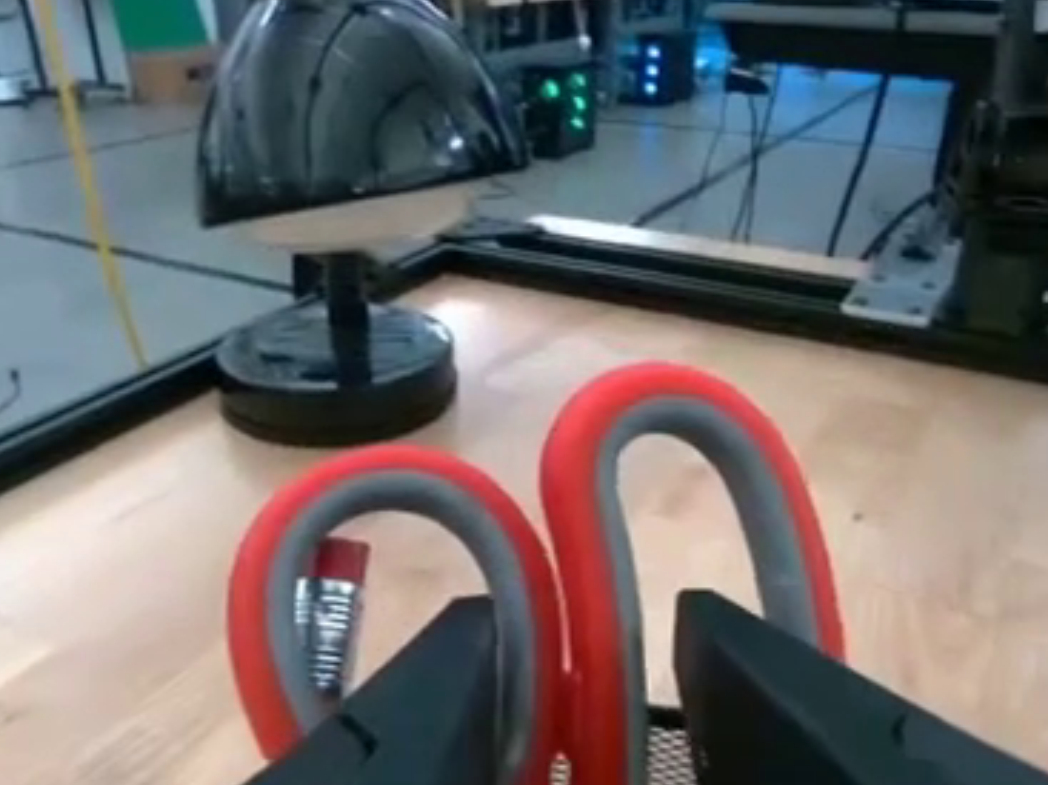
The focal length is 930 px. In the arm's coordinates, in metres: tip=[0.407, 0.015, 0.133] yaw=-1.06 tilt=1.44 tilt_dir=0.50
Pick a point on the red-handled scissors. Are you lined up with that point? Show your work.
Red-handled scissors: at (555, 609)
Spot straight below the gripper: (578, 621)
Gap right in the image: about -0.003 m
Gap up in the image: about 0.001 m
Image right, in the arm's axes = (cos(yaw), sin(yaw)) = (cos(-1.06), sin(-1.06)) = (0.489, -0.872)
Image up, in the arm's axes = (-sin(yaw), cos(yaw)) = (0.872, 0.489)
Move = gap right * image right + gap up * image up = -0.003 * (0.489, -0.872) + 0.001 * (0.872, 0.489) = (-0.001, 0.003) m
New position = tip + move = (0.407, 0.015) + (-0.001, 0.003) = (0.406, 0.018) m
Distance to move = sqrt((-0.001)^2 + 0.003^2) = 0.003 m
Lined up (within 0.02 m)? 0.003 < 0.02, so yes
